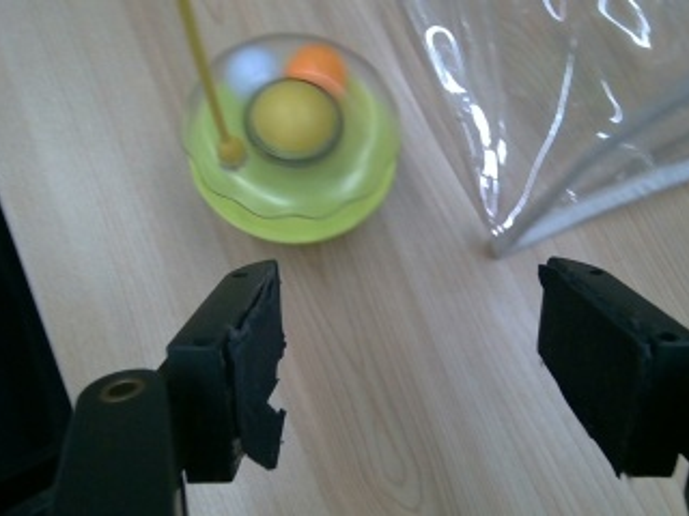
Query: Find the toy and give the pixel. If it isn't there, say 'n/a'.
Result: <289, 134>
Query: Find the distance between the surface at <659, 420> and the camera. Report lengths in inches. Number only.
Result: 2.6
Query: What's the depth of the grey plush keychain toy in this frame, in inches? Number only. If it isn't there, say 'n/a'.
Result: n/a
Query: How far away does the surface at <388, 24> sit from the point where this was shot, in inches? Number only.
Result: 10.2
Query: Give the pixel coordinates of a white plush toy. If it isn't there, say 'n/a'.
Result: n/a
